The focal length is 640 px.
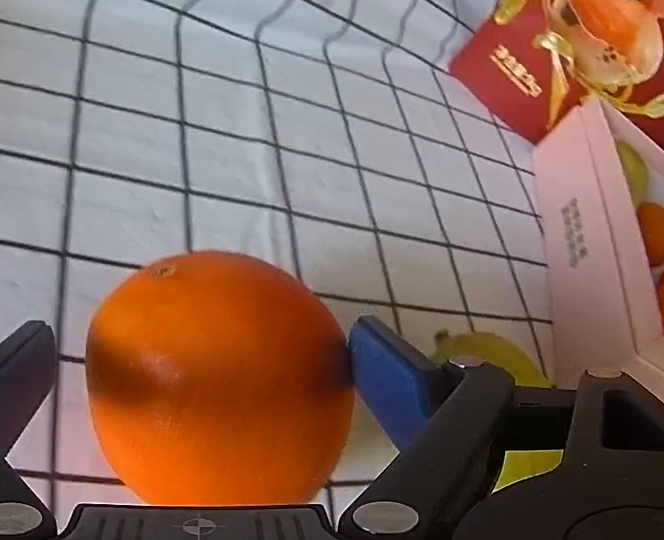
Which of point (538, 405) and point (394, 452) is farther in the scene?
point (394, 452)

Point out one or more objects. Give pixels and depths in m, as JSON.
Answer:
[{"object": "large orange", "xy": [216, 376], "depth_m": 0.128}]

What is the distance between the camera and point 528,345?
1.049 feet

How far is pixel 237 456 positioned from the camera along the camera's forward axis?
0.429 ft

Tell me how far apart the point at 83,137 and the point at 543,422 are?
0.670ft

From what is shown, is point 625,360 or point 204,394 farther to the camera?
point 625,360

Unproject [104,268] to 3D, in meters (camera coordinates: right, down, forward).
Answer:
(-0.078, 0.000, 0.211)

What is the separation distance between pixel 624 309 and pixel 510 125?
7.48 inches

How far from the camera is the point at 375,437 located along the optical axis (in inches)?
9.43

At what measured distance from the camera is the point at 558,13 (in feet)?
1.24

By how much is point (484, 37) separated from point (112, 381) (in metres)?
0.37

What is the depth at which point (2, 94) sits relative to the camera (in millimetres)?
221

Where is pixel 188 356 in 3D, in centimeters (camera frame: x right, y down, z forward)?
(-2.9, 1.8, 12.8)

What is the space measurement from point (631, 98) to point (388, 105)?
0.18 meters

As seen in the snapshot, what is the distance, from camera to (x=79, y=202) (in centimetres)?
21.8

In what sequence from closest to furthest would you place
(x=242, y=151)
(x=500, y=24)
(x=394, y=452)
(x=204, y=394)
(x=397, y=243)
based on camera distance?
(x=204, y=394)
(x=394, y=452)
(x=242, y=151)
(x=397, y=243)
(x=500, y=24)

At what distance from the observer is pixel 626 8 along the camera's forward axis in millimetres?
359

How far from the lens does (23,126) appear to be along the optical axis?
21.9cm
